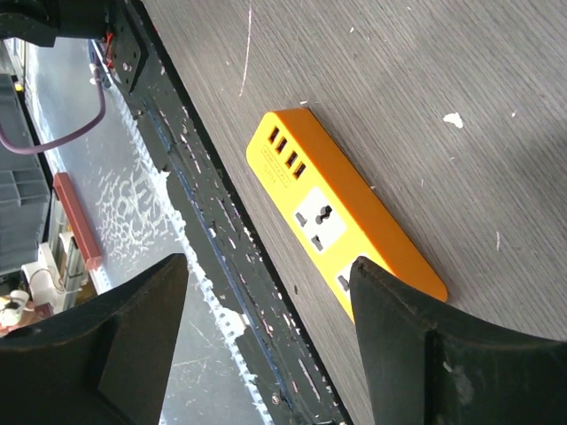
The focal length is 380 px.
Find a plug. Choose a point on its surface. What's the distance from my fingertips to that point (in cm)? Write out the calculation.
Where the fingertips would meet: pixel (265, 264), depth ≈ 14.9 cm
Plug: pixel (345, 226), depth ≈ 22.4 cm
Ahead = object depth - fingertip depth = 22.4 - 14.9 = 7.5 cm
Right of the fingertips ≈ 4.5 cm
Down from the fingertips ≈ -1.3 cm
Distance = √(ahead² + right² + down²) = √(7.5² + 4.5² + (-1.3)²) = 8.8 cm
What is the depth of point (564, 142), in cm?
16.1
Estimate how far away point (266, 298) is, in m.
0.354
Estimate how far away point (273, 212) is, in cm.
32.0
